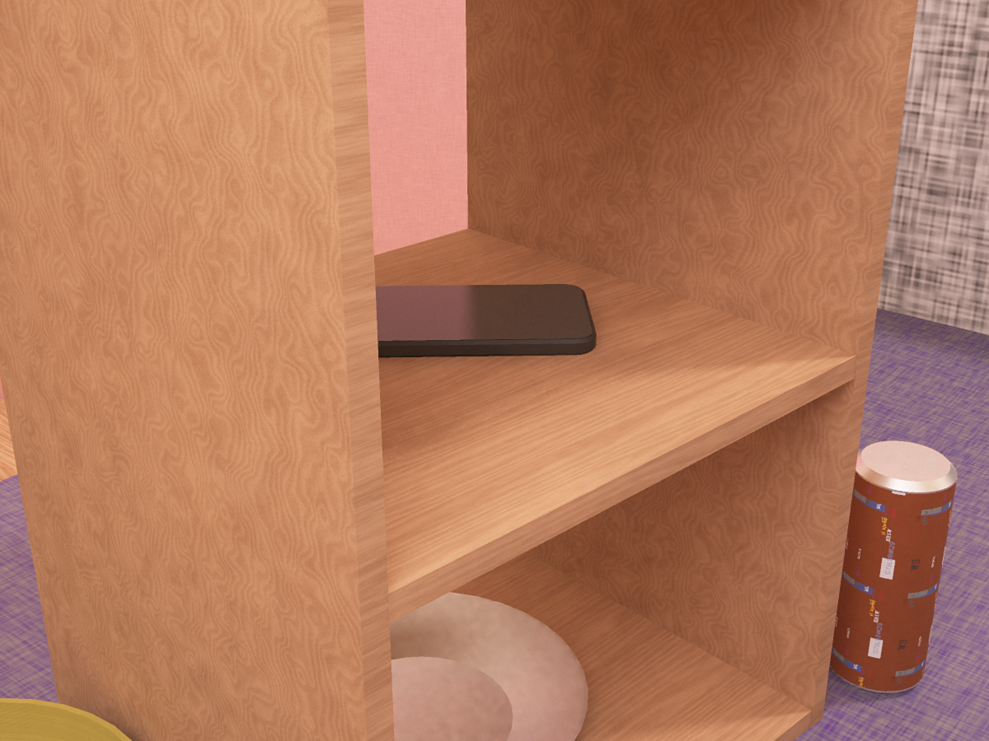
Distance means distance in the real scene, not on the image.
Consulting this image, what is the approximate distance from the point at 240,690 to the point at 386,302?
0.21 metres

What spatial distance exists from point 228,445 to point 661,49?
0.31m

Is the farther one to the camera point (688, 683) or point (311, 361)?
point (688, 683)

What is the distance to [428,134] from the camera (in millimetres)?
2894

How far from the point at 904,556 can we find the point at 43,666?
480 millimetres

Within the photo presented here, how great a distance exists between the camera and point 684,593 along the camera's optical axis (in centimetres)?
70.8

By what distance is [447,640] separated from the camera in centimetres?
70.5

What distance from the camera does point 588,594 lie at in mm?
760

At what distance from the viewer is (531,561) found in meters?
0.79

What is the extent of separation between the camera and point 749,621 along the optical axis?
2.223 ft

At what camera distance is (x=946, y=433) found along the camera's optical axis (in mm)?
981

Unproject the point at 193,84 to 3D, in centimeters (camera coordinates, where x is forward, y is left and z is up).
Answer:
(37.9, 9.1, 8.6)

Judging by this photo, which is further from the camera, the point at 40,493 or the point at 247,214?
the point at 40,493

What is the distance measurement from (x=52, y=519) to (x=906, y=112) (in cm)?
86.7

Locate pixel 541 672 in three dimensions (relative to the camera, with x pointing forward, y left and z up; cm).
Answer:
(67.1, -2.5, -16.1)

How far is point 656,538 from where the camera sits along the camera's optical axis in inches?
28.04

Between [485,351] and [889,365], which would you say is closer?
[485,351]

